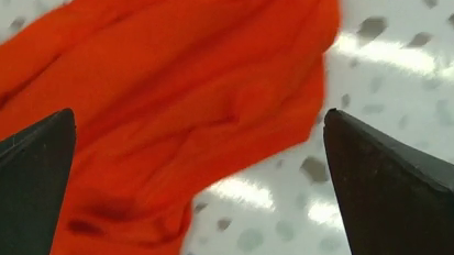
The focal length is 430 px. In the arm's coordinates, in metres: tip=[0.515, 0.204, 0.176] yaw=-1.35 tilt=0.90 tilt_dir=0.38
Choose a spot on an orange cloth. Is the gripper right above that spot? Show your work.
Orange cloth: at (183, 56)
Spot straight below the gripper: (240, 97)
Error right in the picture ~ -0.040 m
Error up in the picture ~ 0.027 m
Picture right, in the arm's axes = (cos(yaw), sin(yaw)) = (cos(-1.35), sin(-1.35)) = (0.219, -0.976)
Picture up, in the arm's axes = (-sin(yaw), cos(yaw)) = (0.976, 0.219)
Move = error right * picture right + error up * picture up = -0.040 * (0.219, -0.976) + 0.027 * (0.976, 0.219) = (0.018, 0.045) m
Target = tip + move = (0.515, 0.204) + (0.018, 0.045) = (0.533, 0.249) m
Distance to move = sqrt(0.018**2 + 0.045**2) = 0.048 m
Lined up (within 0.02 m)? 0.048 >= 0.02, so no
